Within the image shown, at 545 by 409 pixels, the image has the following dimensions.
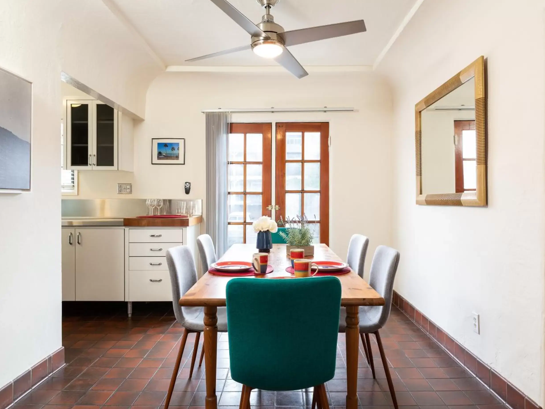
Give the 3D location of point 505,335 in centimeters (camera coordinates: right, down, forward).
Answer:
(131, 74, 208)

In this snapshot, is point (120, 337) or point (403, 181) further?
point (403, 181)

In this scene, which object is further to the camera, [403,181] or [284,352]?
[403,181]

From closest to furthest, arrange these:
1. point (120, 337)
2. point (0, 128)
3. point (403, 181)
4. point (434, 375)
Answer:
point (0, 128)
point (434, 375)
point (120, 337)
point (403, 181)

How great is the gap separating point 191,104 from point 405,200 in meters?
2.63

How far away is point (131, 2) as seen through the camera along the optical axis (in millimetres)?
2683

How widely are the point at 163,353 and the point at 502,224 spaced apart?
245 centimetres

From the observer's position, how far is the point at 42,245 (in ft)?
8.00

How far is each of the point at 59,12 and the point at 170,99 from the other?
1.89 meters

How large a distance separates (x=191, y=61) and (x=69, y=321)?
2.64 metres

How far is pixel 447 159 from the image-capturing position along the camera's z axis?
9.11ft

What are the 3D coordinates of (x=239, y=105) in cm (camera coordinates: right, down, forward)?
(-38, -115, 435)

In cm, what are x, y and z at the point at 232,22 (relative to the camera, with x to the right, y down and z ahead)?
(-31, -144, 297)

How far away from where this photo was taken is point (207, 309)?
5.56 ft

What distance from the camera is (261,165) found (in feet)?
14.5

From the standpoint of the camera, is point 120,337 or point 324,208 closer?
point 120,337

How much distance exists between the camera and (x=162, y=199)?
4.38 m

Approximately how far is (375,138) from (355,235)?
1.64 m

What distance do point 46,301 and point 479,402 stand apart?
2698 mm

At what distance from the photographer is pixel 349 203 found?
431 cm

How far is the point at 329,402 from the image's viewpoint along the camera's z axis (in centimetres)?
208

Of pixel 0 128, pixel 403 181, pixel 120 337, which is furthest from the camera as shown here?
pixel 403 181

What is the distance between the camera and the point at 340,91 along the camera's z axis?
430 centimetres
